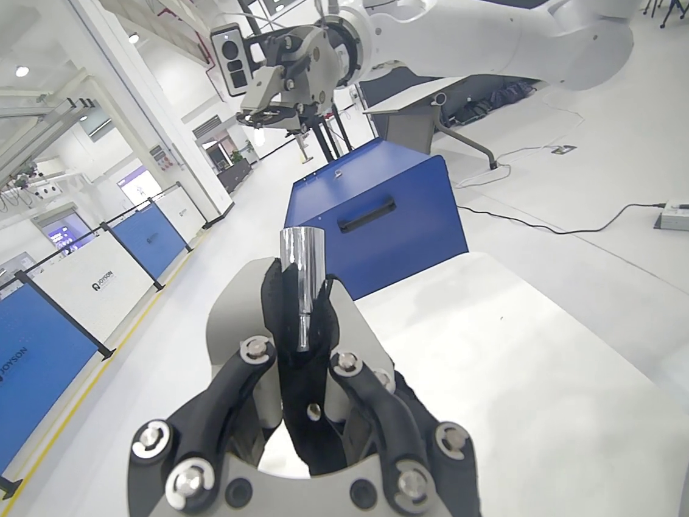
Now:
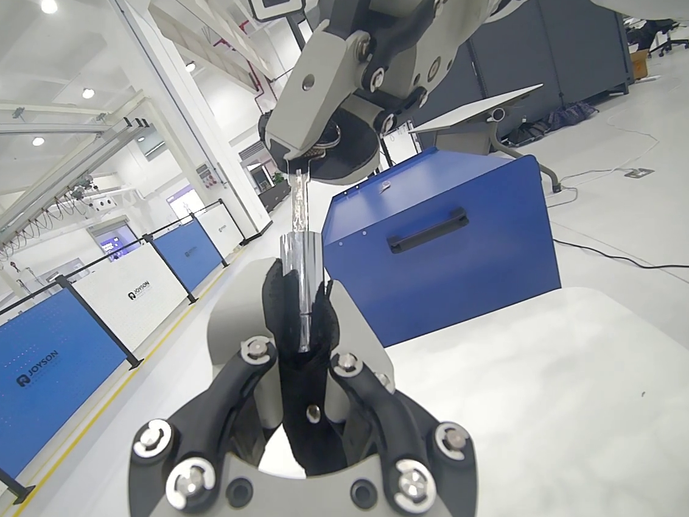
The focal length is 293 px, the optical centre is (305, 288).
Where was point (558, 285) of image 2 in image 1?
[465, 250]
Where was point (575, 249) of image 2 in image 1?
[504, 221]
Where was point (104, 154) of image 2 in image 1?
[47, 138]
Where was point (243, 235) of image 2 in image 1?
[205, 219]
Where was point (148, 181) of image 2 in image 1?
[94, 164]
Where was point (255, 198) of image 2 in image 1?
[214, 179]
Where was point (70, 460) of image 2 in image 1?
[55, 450]
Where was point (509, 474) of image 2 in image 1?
[417, 375]
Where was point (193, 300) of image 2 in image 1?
[160, 287]
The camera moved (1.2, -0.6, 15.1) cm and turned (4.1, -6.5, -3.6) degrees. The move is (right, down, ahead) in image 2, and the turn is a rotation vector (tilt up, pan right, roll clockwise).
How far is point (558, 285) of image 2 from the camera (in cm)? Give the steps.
Same point in image 1: (465, 250)
Lens distortion: too large to triangulate
Depth ≈ 52.3 cm
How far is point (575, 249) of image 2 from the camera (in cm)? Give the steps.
Same point in image 1: (504, 221)
Lens distortion: too large to triangulate
Depth ≈ 140.0 cm
